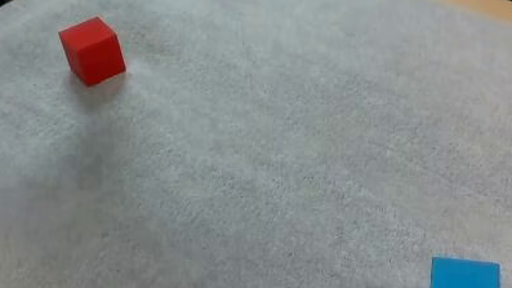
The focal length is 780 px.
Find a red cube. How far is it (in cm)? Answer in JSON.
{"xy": [89, 43], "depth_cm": 67.3}
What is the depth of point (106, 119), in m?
0.666
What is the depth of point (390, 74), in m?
0.679
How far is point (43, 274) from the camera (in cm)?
55.1
